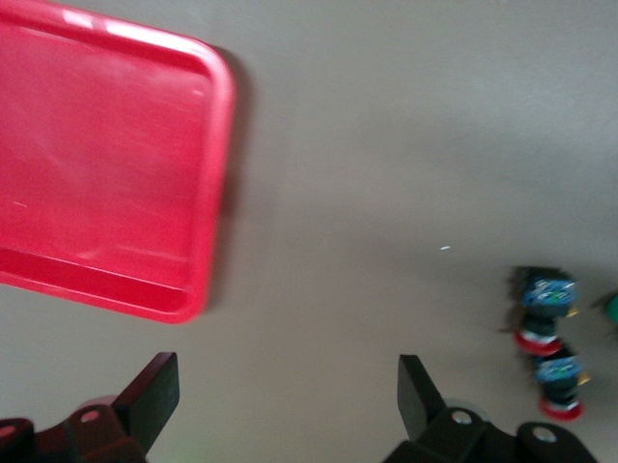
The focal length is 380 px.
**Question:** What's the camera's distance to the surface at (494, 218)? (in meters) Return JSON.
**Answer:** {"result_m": 0.341}

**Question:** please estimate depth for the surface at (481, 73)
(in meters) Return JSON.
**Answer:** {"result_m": 0.297}

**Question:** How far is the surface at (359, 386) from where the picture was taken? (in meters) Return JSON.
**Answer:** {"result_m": 0.424}

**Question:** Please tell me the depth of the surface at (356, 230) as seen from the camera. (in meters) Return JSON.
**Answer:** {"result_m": 0.355}

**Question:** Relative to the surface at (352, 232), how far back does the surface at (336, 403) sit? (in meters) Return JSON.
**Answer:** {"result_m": 0.080}

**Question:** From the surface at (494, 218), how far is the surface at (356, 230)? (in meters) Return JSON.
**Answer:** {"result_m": 0.126}

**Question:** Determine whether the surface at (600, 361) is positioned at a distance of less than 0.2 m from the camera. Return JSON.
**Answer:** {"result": false}

